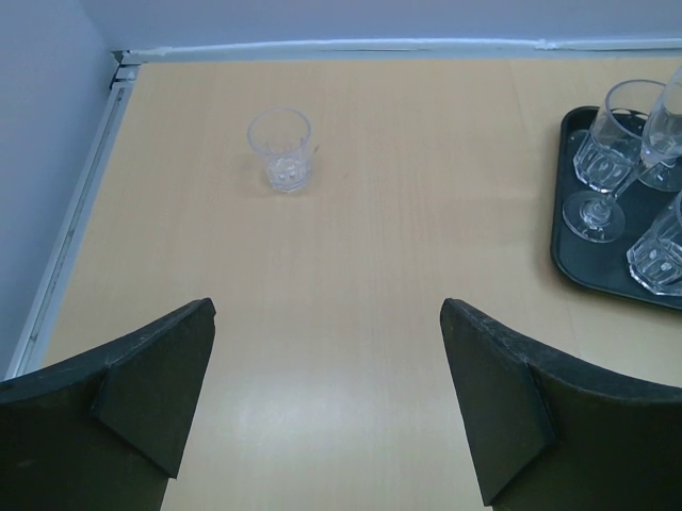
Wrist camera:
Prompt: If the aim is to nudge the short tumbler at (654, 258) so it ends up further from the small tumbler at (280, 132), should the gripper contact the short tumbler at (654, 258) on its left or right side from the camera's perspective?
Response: left

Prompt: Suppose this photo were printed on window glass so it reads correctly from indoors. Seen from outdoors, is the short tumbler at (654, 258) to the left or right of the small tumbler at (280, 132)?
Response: left

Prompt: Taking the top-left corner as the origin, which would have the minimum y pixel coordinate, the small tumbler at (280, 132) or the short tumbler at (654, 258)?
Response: the small tumbler

